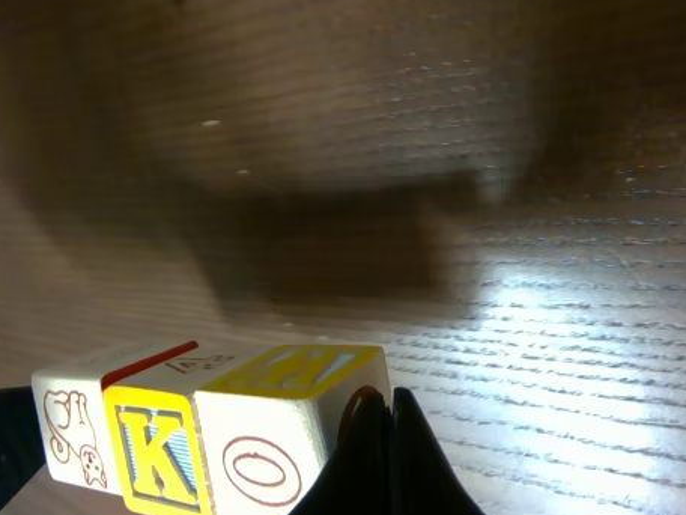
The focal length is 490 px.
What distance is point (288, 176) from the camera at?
Approximately 14.4 centimeters.
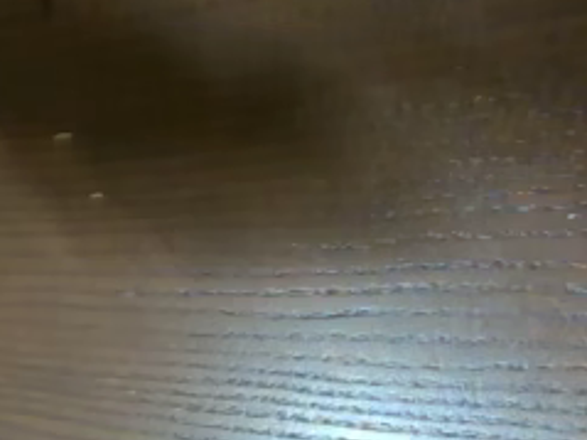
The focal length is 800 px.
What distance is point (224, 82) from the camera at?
Approximately 18.7 centimeters.
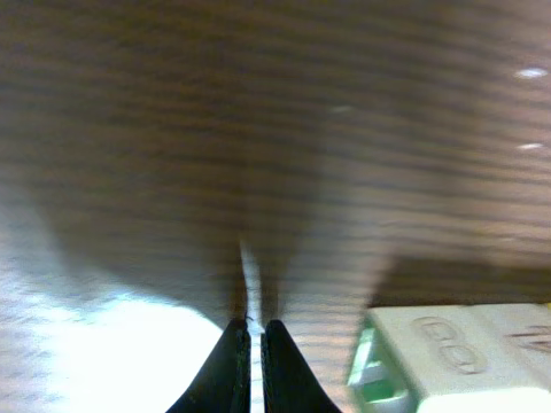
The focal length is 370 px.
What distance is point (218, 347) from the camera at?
Approximately 7.6 centimeters.
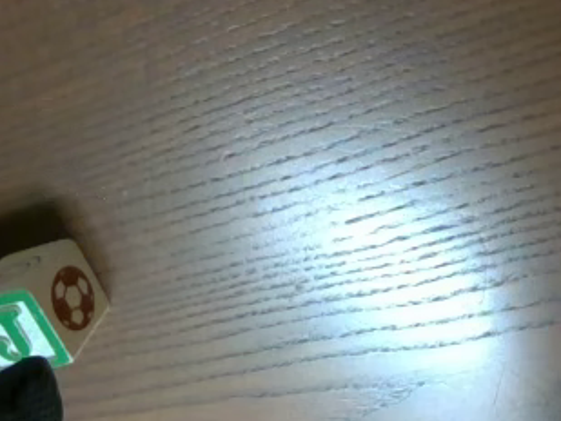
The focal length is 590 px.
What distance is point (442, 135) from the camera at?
Approximately 17.2 centimeters.
